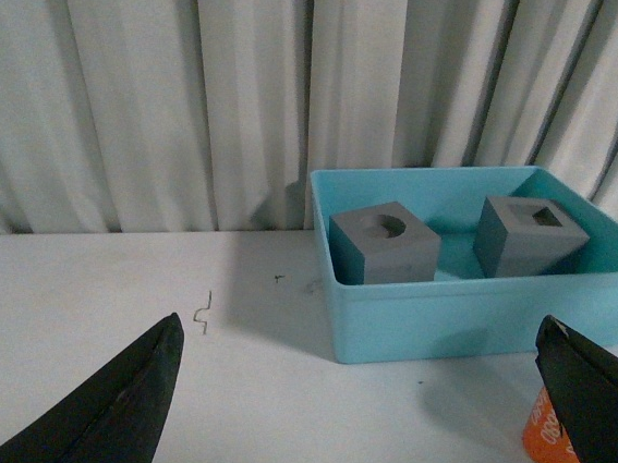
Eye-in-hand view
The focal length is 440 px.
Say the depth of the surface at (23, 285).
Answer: Maybe 52.2cm.
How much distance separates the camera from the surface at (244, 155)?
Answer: Maybe 55.4cm.
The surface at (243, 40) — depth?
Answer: About 47.6cm from the camera.
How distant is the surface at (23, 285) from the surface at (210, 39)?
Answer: 36.7cm or so.
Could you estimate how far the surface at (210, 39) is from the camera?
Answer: 47.2cm, roughly.
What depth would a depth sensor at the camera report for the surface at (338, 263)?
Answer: Its depth is about 49.2cm.
